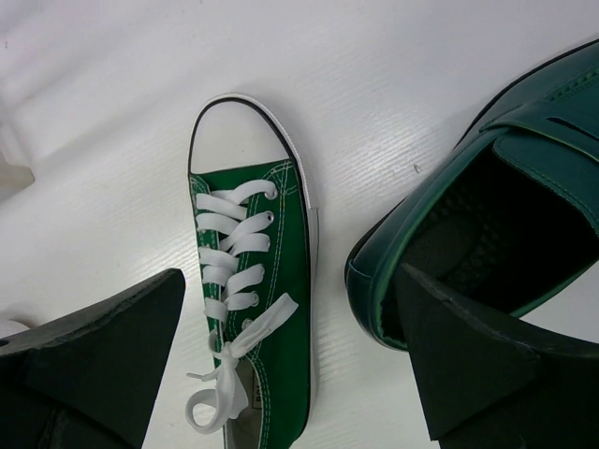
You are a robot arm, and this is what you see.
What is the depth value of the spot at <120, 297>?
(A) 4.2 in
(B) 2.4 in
A
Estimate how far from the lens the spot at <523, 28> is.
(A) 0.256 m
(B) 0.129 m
A
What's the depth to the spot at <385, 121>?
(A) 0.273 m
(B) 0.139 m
A
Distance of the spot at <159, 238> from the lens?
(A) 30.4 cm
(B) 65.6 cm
A
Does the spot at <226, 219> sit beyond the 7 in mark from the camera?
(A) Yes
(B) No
A
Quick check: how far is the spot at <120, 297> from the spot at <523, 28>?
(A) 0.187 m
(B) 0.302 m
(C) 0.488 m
B
